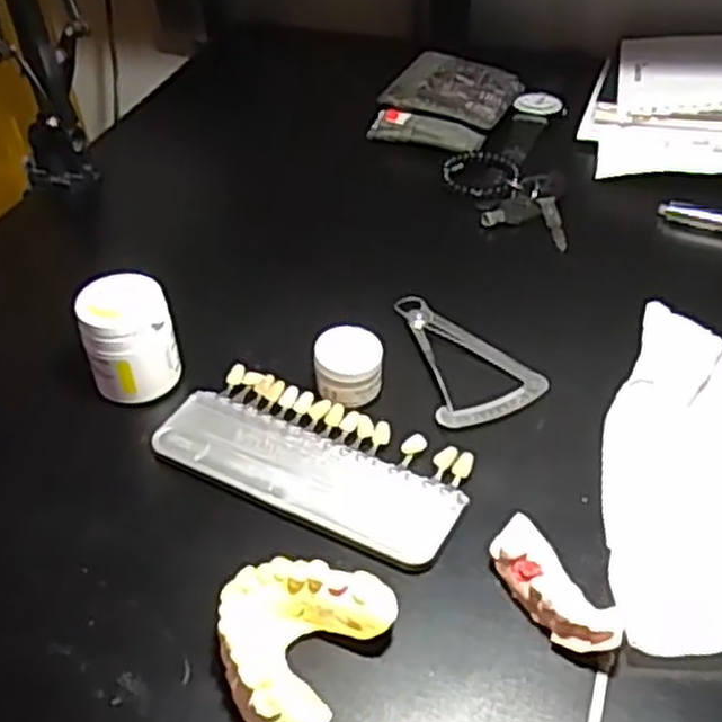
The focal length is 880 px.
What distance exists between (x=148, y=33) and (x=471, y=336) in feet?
1.874

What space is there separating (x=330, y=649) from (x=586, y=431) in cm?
16.4

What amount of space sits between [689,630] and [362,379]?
18.3 centimetres

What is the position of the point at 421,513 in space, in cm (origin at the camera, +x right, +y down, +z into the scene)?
(2.6, 6.6, 38.0)

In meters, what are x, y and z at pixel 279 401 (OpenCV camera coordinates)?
(-0.040, 0.020, 0.436)

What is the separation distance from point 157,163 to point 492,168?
0.379m

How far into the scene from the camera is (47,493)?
0.410m

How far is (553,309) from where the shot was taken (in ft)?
1.610

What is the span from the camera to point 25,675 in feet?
1.111

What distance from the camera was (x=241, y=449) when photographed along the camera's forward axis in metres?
0.413

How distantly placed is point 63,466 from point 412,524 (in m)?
0.173

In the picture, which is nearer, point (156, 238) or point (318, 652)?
point (318, 652)

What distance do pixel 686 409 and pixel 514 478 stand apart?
3.45 inches

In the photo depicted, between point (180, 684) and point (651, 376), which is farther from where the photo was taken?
point (651, 376)

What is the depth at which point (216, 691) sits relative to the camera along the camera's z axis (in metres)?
0.328

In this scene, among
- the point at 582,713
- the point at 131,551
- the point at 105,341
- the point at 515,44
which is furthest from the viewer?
the point at 515,44

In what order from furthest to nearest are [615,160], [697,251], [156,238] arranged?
[156,238] → [615,160] → [697,251]

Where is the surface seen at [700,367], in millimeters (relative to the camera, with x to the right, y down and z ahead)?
(162, 3, 423)

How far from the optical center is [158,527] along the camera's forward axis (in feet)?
1.271

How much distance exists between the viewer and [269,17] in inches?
33.42

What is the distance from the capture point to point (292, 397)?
1.437 ft

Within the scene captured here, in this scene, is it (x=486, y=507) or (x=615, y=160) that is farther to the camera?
(x=615, y=160)

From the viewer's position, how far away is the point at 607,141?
0.609m
